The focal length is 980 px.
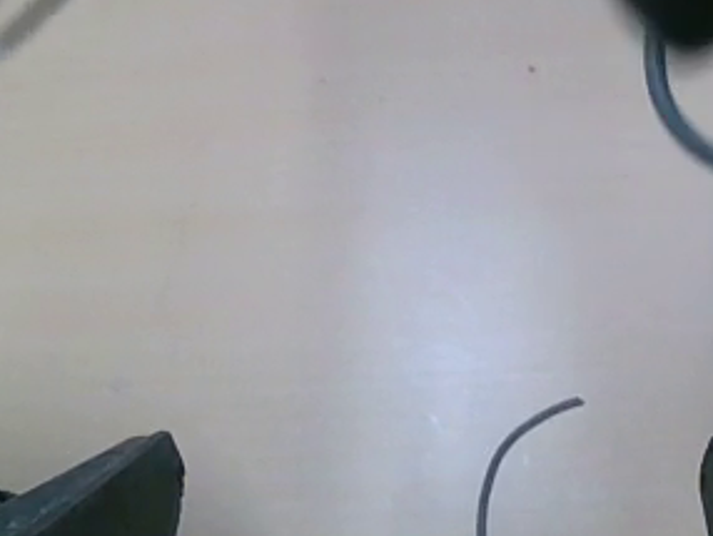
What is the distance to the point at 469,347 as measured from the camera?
12.25 inches

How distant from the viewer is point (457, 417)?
0.994ft

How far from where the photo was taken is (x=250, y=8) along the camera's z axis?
38.3 cm

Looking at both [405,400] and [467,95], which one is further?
[467,95]

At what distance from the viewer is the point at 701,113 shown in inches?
12.84

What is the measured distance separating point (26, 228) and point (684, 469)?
242mm

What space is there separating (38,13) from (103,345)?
0.144m

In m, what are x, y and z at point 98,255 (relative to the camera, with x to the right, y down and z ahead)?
(-0.089, -0.004, 0.353)

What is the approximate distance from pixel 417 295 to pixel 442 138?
0.059m

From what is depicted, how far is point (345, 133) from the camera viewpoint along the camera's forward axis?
13.87 inches

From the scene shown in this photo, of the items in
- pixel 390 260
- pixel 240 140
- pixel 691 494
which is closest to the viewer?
pixel 691 494

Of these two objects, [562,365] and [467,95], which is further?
[467,95]

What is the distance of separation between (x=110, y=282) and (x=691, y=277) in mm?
196

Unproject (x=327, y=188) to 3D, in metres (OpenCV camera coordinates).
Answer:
(-0.009, -0.027, 0.345)

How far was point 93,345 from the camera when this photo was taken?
1.115ft

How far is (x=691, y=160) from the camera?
0.320m

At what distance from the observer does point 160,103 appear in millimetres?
374

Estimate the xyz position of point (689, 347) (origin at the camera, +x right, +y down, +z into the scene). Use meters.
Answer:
(0.104, 0.025, 0.295)

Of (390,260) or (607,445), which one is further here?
(390,260)

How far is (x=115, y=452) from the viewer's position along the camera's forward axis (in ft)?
0.447

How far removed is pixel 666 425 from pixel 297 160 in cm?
15.7

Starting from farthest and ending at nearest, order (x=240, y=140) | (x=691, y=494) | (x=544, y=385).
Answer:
1. (x=240, y=140)
2. (x=544, y=385)
3. (x=691, y=494)

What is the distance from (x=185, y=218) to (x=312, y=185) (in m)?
0.046
